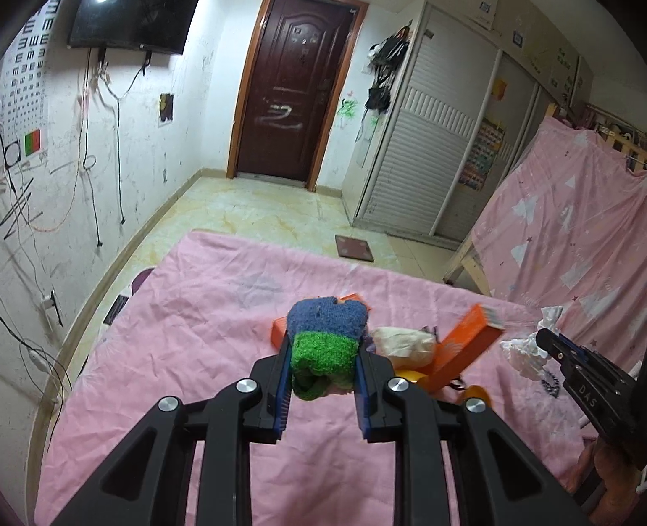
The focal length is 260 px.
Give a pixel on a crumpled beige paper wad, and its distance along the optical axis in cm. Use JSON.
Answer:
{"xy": [402, 342], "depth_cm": 18.6}

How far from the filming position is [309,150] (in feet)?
7.89

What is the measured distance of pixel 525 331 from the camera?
0.31 metres

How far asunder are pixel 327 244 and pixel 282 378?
1.77 metres

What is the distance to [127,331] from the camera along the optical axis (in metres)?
0.17

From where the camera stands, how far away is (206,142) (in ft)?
7.01

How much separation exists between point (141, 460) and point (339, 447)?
0.482 feet

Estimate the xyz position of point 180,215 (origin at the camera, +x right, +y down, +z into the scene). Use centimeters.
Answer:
(-106.1, -35.8, 168.5)

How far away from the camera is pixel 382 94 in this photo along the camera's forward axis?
5.027 feet

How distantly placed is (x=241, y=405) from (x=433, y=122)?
212.4 cm

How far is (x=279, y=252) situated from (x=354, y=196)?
1972 mm

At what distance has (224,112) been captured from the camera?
1992 mm

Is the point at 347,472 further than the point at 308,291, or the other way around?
the point at 308,291

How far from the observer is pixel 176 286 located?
222mm

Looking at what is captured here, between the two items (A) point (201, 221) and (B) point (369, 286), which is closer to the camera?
(B) point (369, 286)

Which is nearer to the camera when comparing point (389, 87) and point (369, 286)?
point (369, 286)

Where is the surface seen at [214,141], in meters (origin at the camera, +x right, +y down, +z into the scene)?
(-1.048, -1.186, 2.157)

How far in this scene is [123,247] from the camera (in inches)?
44.52

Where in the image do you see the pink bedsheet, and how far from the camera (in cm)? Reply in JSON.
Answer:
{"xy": [186, 323], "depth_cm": 19.5}
